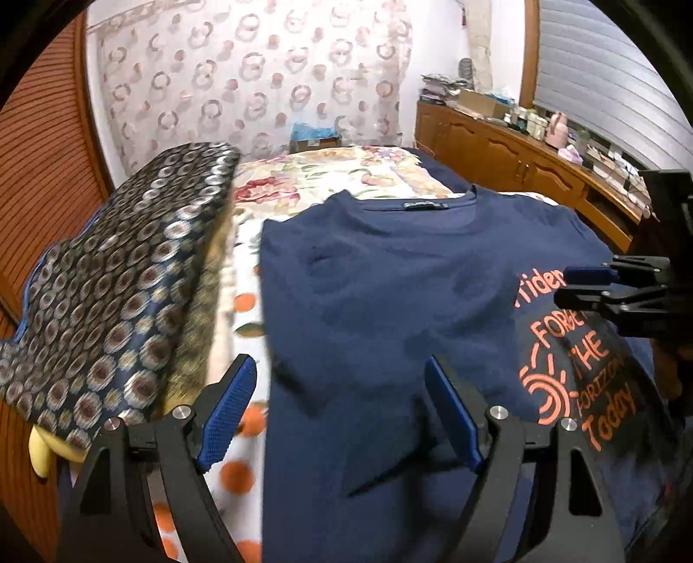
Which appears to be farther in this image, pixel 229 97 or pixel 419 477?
pixel 229 97

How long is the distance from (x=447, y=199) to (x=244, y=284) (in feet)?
0.861

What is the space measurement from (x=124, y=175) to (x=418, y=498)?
226.8 cm

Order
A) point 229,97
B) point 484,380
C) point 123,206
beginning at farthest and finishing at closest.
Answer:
point 229,97 > point 123,206 > point 484,380

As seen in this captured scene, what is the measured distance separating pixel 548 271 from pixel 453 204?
14.3cm

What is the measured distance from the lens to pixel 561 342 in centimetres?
16.5

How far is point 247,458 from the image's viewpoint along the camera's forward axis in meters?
0.124

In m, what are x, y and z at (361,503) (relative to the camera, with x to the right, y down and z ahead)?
(0.011, 0.106, 0.107)

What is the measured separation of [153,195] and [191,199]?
0.055 m

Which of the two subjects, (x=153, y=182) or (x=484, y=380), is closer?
(x=484, y=380)

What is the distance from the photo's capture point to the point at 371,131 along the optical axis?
1728 millimetres

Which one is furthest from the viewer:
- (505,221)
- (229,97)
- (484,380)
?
(229,97)

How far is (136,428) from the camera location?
0.203 feet

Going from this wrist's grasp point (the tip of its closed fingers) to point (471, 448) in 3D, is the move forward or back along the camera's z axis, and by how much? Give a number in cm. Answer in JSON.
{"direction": "back", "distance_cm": 6.9}

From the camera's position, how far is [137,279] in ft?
0.393

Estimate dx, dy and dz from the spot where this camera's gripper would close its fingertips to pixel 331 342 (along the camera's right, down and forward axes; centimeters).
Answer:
(-0.5, -0.4, 4.0)

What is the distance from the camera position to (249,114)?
1.425 m

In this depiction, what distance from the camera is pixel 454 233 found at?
255mm

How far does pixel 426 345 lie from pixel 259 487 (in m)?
0.133

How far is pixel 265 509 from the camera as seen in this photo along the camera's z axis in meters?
0.104

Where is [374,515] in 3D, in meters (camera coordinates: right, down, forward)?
(0.017, 0.112, 0.102)

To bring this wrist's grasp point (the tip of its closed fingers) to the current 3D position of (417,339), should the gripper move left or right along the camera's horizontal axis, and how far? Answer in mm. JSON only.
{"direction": "right", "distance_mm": 51}

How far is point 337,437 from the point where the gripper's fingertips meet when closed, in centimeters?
4.2

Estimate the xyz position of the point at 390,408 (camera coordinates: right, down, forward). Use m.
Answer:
(0.028, 0.063, 0.138)

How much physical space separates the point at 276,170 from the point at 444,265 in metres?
1.000

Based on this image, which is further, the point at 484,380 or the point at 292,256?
the point at 292,256

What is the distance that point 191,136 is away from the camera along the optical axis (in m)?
1.384
